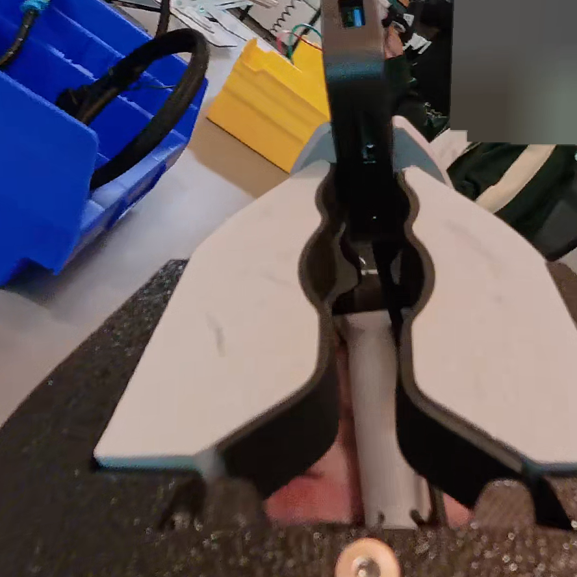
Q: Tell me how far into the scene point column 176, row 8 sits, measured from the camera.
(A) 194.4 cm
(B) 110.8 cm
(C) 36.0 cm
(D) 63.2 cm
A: B
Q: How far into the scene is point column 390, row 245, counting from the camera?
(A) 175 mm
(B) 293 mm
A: A
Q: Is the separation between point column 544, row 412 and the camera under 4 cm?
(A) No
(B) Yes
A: A
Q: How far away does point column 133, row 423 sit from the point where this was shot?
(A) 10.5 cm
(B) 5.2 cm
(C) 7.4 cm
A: C
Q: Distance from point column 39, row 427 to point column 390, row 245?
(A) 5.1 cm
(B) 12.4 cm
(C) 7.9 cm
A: B
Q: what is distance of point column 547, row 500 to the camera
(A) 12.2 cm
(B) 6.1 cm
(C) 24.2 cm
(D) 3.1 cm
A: B
